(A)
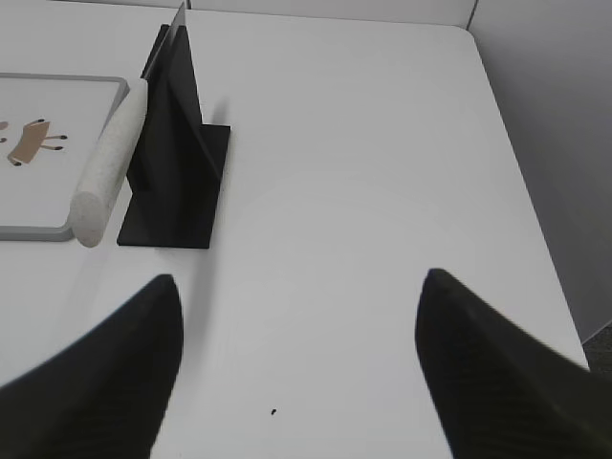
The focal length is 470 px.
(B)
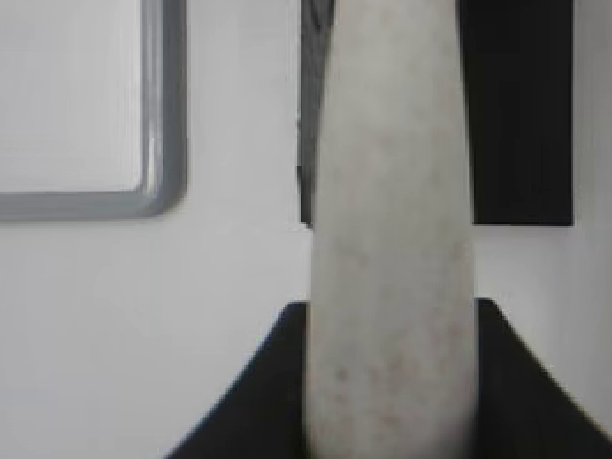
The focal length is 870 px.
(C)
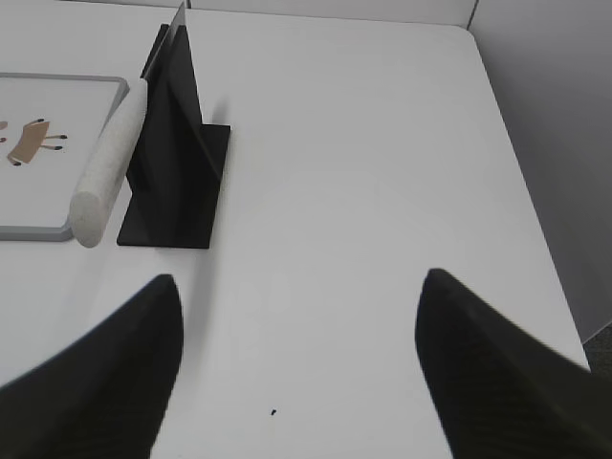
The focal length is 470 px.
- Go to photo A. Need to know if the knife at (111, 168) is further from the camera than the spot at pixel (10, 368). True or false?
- false
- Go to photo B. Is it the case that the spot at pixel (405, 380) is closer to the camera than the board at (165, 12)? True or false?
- true
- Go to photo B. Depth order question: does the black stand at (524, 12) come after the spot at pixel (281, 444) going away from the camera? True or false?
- true
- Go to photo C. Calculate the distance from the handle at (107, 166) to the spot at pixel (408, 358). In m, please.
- The distance is about 0.247 m.
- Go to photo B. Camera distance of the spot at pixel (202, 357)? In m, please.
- The camera is 0.262 m from the spot at pixel (202, 357).
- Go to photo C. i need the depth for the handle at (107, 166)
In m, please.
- 0.263 m, roughly.
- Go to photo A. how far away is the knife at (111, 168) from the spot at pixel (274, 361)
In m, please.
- I'd say 0.179 m.
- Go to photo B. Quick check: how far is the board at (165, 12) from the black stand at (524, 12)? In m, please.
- Estimated: 0.105 m.
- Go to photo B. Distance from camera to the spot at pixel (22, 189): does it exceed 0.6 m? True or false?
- false
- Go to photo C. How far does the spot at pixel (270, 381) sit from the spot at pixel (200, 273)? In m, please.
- Approximately 0.106 m.
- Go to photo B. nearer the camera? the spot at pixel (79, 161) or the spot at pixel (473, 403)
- The spot at pixel (473, 403) is nearer.
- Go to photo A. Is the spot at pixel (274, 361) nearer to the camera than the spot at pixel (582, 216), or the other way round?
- Closer: the spot at pixel (274, 361)
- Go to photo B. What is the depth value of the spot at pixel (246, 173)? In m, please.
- 0.258 m from the camera.
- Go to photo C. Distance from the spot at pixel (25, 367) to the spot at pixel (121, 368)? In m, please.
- Close to 0.313 m.
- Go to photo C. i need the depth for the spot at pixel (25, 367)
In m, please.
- Roughly 0.336 m.
